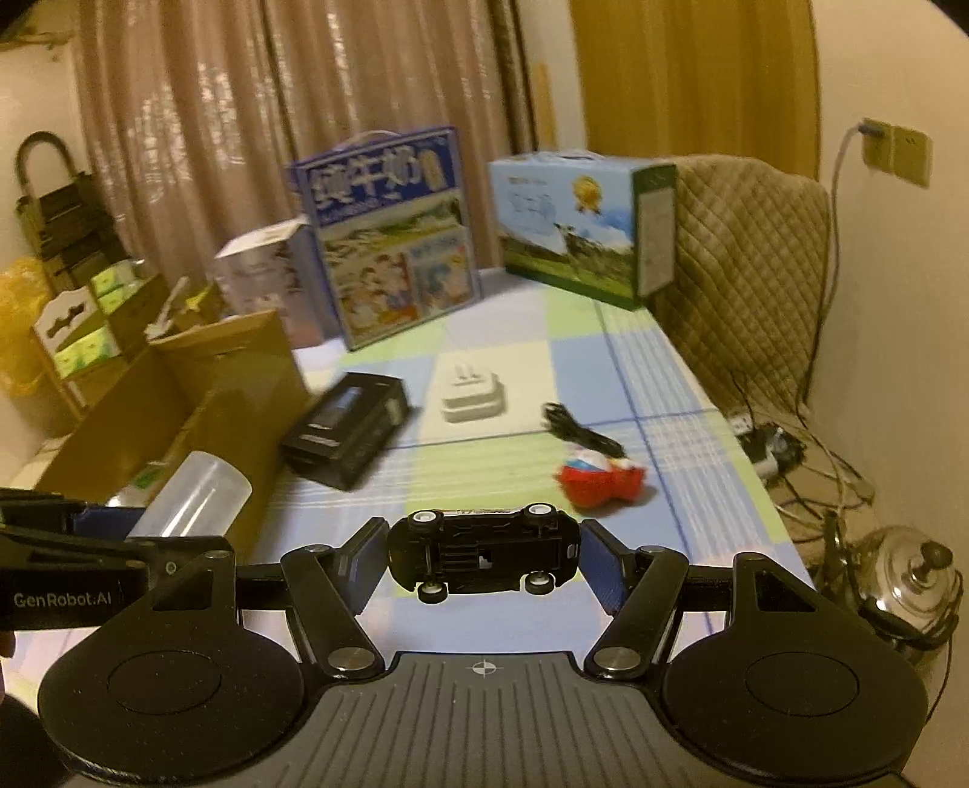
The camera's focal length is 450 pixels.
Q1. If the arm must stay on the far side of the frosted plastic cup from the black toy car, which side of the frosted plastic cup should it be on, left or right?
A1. Left.

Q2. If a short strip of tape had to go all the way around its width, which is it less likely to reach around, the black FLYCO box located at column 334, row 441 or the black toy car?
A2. The black FLYCO box.

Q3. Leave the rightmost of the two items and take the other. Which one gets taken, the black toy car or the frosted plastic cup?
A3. The frosted plastic cup.

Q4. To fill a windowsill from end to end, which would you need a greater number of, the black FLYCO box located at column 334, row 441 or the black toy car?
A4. The black toy car.

